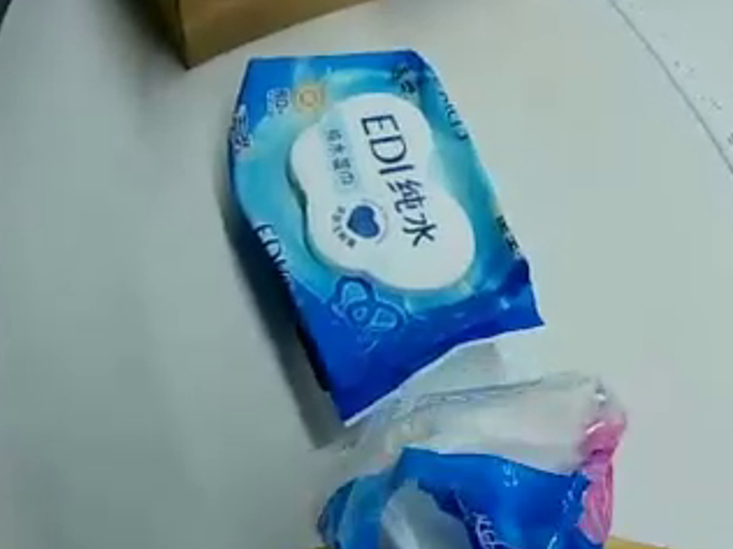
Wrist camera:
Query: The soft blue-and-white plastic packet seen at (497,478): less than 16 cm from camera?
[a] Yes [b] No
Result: a
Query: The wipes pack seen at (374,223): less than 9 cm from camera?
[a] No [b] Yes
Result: a
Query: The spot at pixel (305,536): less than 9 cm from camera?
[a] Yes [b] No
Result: b
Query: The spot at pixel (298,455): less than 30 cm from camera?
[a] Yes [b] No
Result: a
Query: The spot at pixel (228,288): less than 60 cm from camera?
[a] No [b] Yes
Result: b
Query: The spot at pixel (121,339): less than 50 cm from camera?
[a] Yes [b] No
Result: a
